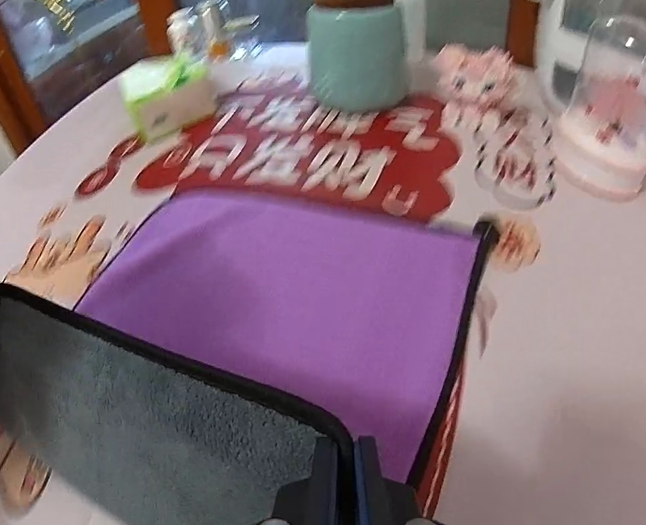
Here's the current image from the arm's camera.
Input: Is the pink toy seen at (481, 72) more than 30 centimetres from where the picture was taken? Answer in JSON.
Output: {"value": true}
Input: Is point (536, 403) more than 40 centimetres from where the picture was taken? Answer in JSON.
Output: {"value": false}
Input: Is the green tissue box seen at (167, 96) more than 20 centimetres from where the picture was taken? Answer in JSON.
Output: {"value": true}
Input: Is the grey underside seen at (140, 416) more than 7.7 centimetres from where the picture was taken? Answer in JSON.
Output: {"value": true}
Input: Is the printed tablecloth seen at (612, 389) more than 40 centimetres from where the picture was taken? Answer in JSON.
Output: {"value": false}
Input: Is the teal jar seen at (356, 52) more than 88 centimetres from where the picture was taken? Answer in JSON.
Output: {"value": false}
